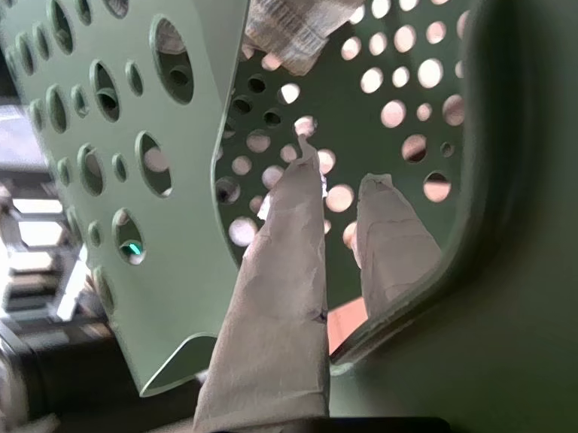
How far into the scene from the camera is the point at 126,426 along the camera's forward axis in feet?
1.431

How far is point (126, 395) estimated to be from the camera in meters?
0.465

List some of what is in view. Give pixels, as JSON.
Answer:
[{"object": "basket", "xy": [153, 156]}]

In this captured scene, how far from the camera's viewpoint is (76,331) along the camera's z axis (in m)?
0.502

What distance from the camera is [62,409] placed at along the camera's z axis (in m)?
0.430

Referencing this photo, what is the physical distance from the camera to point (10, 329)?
508mm

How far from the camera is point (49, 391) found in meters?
0.433

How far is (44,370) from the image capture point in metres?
0.440

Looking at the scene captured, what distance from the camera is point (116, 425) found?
1.421ft
